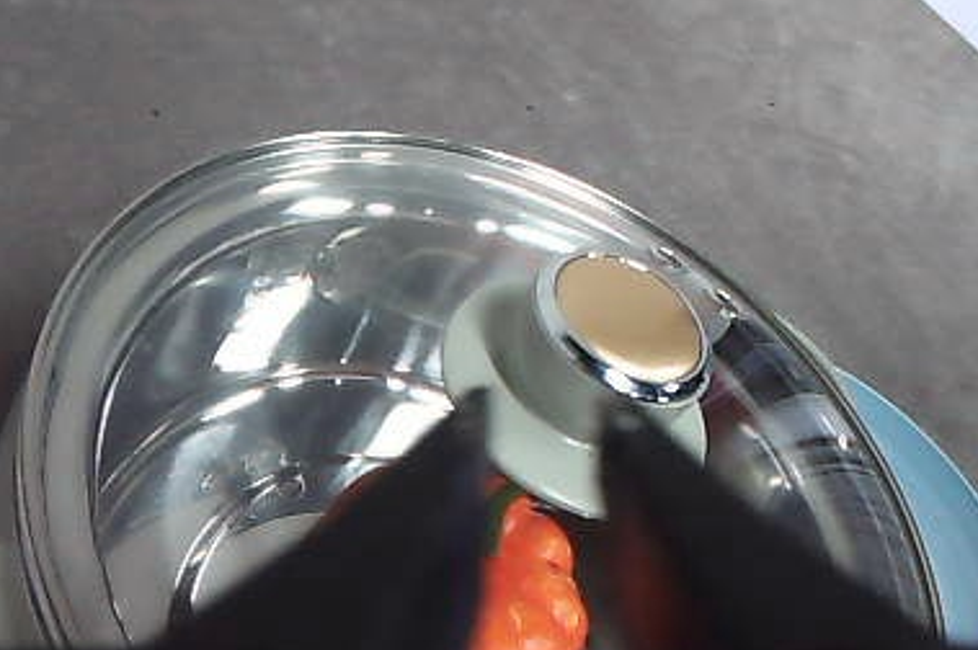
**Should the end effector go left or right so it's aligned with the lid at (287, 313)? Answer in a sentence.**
With respect to the fingers, the lid at (287, 313) is located on the left.

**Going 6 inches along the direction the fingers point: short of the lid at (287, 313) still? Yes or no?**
Yes

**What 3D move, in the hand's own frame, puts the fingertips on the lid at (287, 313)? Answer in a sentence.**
The hand-frame displacement from the fingertips to the lid at (287, 313) is 3.1 inches to the left, 3.5 inches down and 8.1 inches forward.

